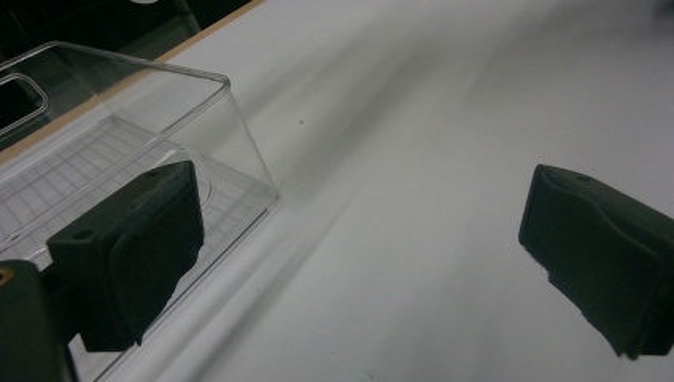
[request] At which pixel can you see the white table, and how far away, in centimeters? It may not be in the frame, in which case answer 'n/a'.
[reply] 445,120, 22.8 cm
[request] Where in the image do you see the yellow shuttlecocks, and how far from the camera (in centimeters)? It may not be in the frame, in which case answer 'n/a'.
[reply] n/a
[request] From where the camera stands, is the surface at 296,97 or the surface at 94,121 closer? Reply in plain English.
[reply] Should be the surface at 296,97.
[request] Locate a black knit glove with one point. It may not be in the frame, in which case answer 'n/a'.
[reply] n/a
